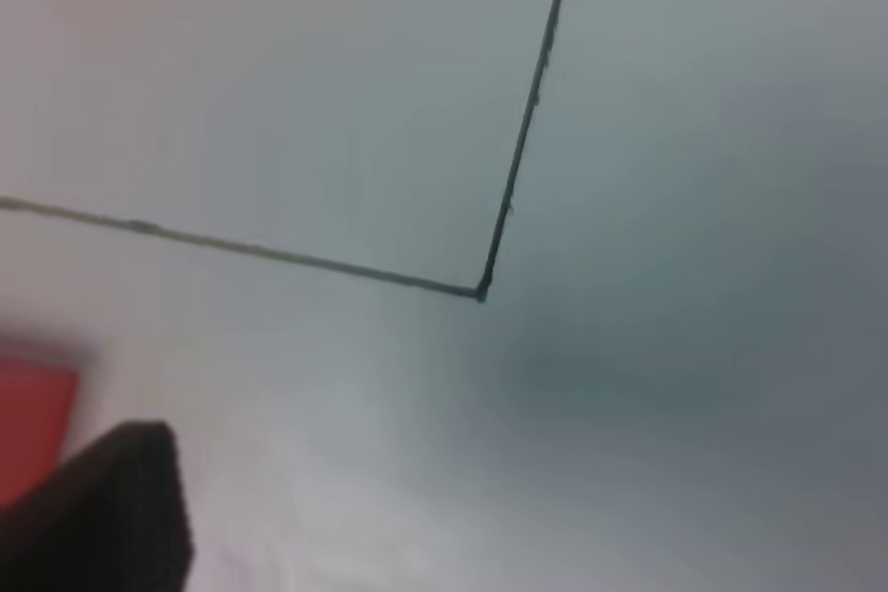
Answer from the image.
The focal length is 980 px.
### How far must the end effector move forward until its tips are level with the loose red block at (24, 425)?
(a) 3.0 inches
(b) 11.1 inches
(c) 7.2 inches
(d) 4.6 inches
(d)

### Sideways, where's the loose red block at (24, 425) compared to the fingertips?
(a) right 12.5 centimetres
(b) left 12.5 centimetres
(b)

